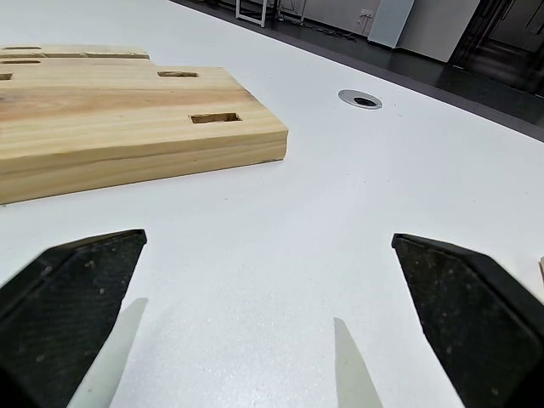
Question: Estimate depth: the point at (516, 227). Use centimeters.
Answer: Looks like 19.6 centimeters.

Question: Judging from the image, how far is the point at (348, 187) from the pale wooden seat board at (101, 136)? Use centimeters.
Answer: My estimate is 16.7 centimeters.

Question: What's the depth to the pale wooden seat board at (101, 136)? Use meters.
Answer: The camera is 0.152 meters from the pale wooden seat board at (101, 136).

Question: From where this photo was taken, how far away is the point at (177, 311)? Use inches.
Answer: Its depth is about 4.4 inches.

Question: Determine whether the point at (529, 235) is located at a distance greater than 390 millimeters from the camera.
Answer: no

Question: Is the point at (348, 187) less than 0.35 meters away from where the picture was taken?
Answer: yes

